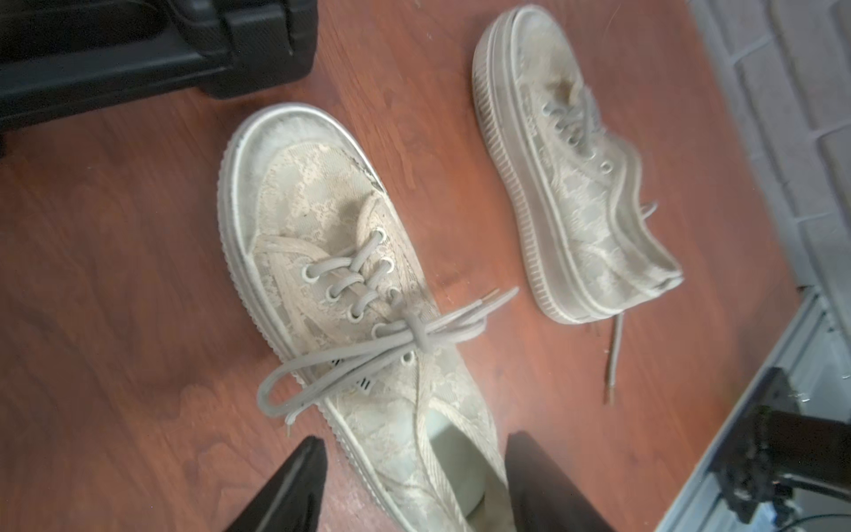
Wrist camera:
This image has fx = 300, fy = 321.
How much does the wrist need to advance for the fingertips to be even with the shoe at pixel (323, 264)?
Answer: About 7.5 centimetres
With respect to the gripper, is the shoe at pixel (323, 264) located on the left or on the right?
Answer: Left
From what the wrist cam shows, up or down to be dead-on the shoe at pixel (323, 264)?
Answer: Up
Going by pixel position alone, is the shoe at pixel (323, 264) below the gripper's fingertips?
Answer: No
